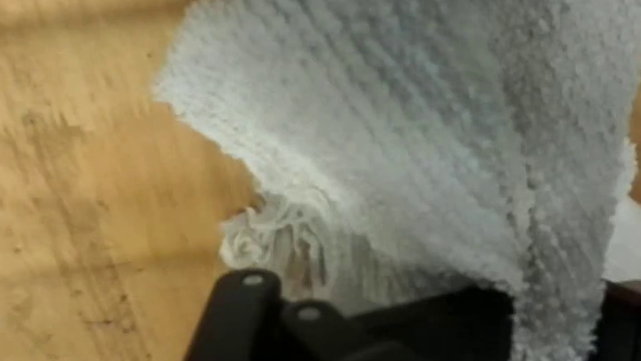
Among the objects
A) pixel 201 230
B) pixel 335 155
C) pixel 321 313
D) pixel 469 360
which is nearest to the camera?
pixel 469 360

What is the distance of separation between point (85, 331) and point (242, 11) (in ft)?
0.503

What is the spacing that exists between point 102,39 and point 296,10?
0.099m

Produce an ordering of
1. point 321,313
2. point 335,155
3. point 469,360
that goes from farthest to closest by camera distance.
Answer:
point 335,155
point 321,313
point 469,360

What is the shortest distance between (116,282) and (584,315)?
0.559 feet

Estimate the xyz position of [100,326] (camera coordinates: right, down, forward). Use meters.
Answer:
(-0.082, 0.055, 0.236)

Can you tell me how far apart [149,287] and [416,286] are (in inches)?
4.86

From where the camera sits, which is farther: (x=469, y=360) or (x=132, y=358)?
(x=132, y=358)

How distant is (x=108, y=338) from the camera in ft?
0.779

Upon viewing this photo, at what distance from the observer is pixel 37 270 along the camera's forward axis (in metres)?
0.231

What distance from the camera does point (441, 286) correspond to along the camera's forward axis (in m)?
0.124

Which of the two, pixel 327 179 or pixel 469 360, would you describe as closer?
pixel 469 360

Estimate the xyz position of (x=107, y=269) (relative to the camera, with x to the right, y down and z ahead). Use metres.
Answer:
(-0.077, 0.033, 0.230)

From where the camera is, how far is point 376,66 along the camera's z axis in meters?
0.132

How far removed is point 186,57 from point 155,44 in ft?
0.212

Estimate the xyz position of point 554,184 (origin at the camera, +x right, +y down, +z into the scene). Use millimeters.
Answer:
(51, 1, 127)

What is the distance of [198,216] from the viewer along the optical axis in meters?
0.222

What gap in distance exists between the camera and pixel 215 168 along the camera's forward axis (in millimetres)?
217

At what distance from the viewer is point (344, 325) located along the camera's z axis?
0.112 m

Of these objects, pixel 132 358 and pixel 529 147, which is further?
pixel 132 358

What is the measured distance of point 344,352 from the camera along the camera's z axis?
0.340ft

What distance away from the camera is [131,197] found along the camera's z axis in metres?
0.222
